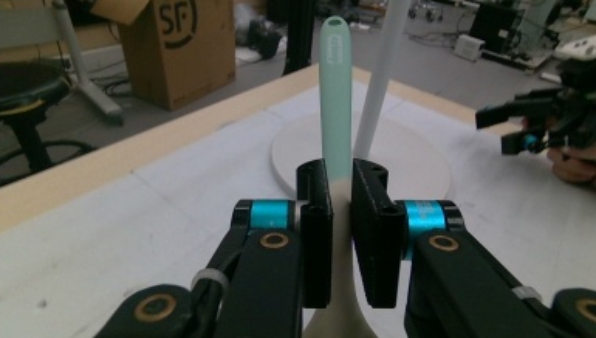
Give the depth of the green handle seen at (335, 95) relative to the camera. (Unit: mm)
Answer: around 125mm
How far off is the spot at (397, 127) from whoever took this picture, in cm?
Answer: around 45.1cm
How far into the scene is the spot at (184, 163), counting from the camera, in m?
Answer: around 0.375m
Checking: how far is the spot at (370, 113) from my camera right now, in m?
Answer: around 0.354m
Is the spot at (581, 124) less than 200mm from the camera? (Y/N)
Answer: N
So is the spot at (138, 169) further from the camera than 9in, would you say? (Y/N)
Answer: Y
